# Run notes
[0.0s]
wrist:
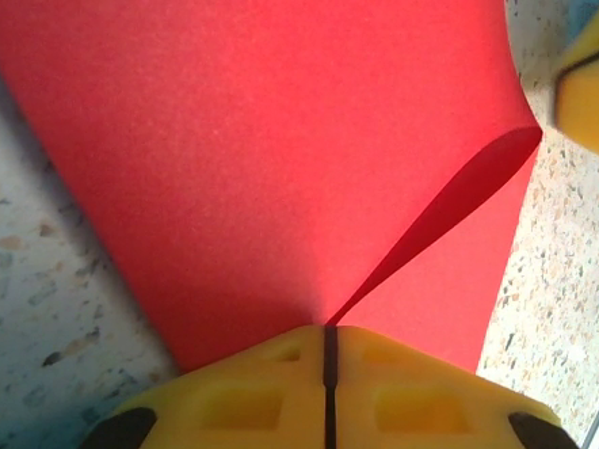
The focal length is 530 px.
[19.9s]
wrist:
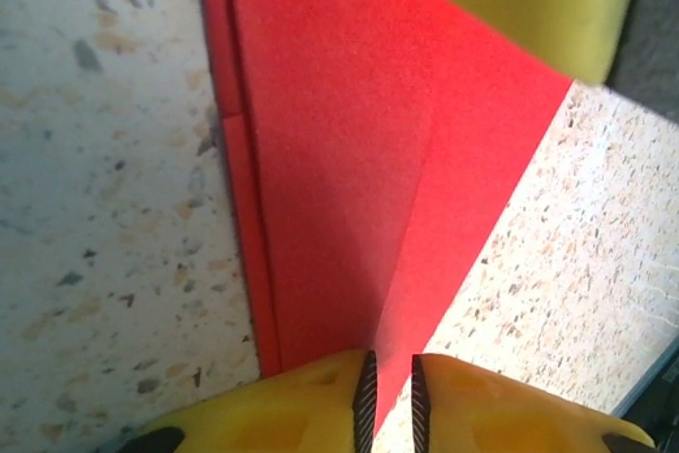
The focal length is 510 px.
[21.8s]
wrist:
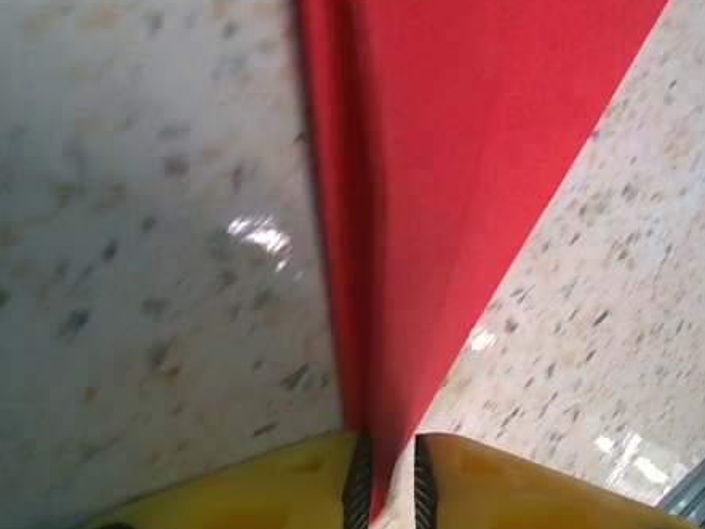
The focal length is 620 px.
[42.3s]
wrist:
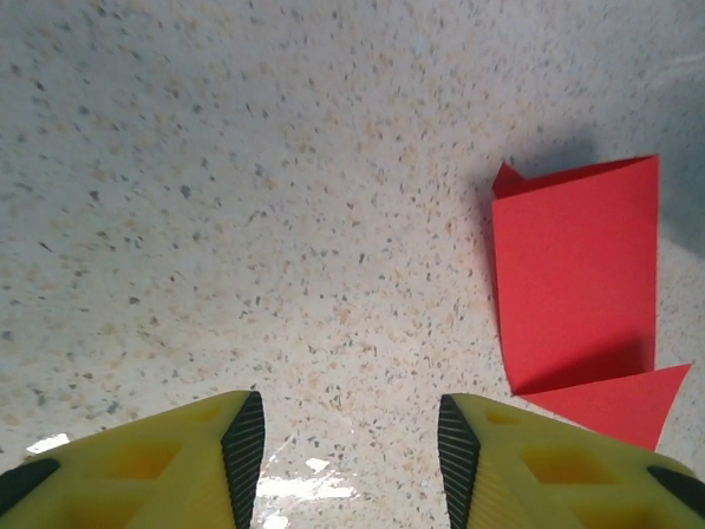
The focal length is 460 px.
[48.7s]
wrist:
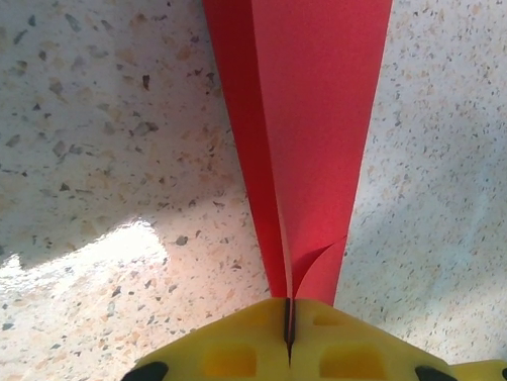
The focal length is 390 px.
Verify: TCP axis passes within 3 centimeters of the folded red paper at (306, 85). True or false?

false

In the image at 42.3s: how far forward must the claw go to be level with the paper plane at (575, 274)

12.9 centimeters

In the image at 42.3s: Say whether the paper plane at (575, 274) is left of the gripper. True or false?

false

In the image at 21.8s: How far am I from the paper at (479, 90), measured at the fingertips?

5.5 centimeters

